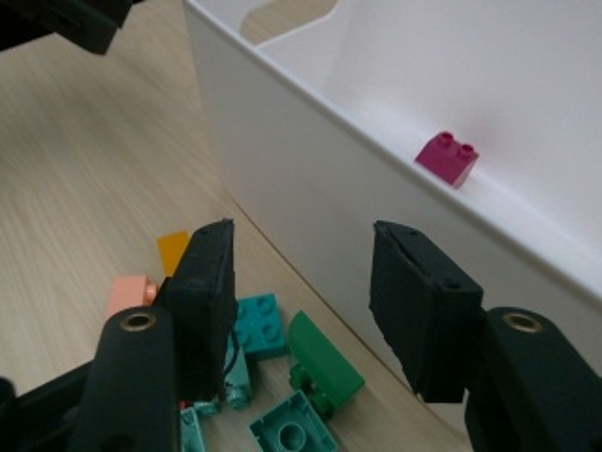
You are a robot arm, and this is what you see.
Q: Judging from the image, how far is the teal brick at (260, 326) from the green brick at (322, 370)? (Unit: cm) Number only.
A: 4.2
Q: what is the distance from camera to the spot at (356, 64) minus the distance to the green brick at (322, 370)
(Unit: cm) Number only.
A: 13.2
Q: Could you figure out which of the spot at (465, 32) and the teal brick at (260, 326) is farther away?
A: spot at (465, 32)
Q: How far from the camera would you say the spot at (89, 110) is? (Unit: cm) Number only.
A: 35.4
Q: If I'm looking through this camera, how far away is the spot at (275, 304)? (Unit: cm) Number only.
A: 23.1
